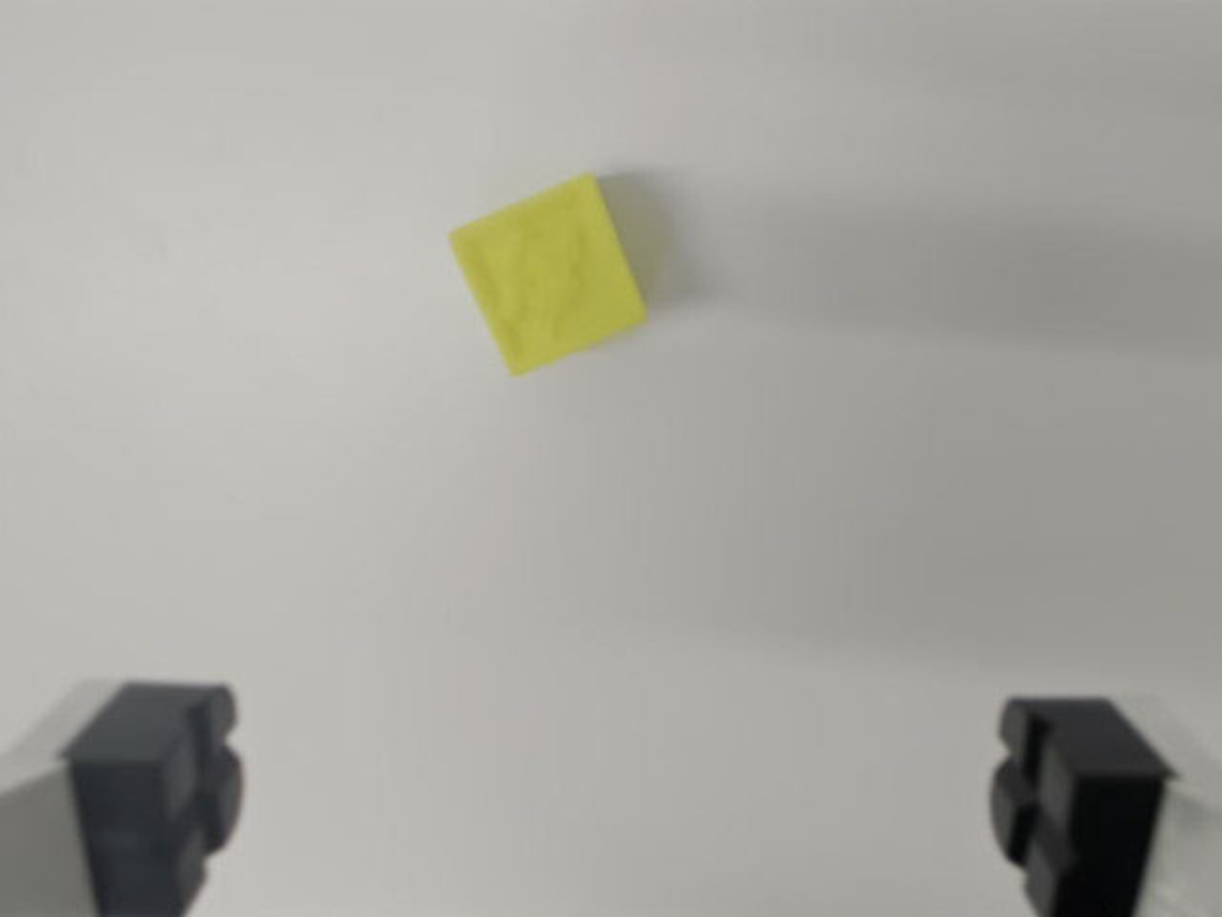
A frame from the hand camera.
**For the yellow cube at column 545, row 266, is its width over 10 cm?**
no

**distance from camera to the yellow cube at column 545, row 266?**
33.6 cm

